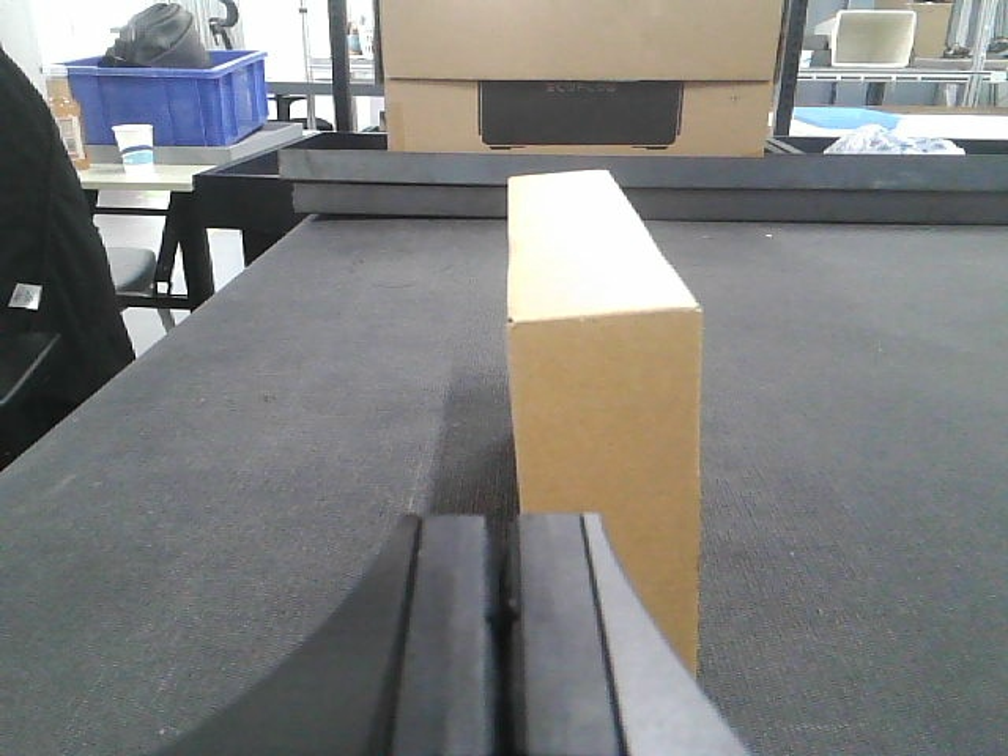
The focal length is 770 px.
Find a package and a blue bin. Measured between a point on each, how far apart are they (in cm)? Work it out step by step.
Package: at (604, 318), depth ≈ 21.5 cm
Blue bin: at (194, 106), depth ≈ 156.0 cm
Difference in the image plane ≈ 78.2 cm
Depth difference = 156.0 − 21.5 = 134.5 cm
Distance = √(difference in the image plane² + depth difference²) = √(78.2² + 134.5²) = 155.6 cm
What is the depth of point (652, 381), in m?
0.223
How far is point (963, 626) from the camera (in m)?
0.323
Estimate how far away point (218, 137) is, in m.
1.596
